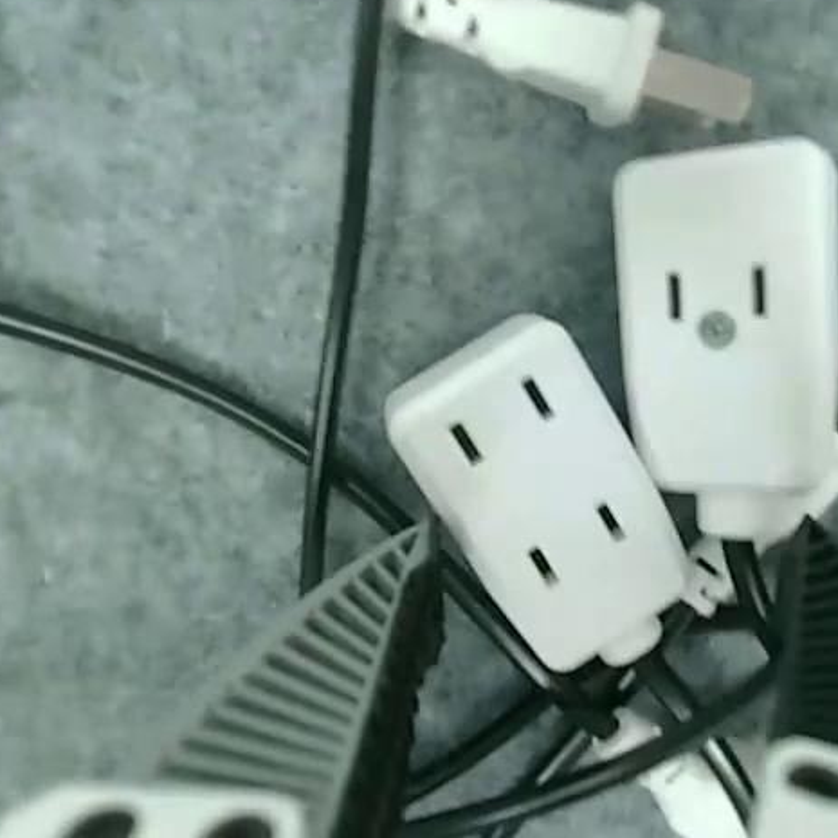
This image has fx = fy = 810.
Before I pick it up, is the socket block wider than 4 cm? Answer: no
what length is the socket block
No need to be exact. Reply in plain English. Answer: About 6 cm.
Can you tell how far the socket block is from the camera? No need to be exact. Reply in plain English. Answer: Its depth is about 12 cm.
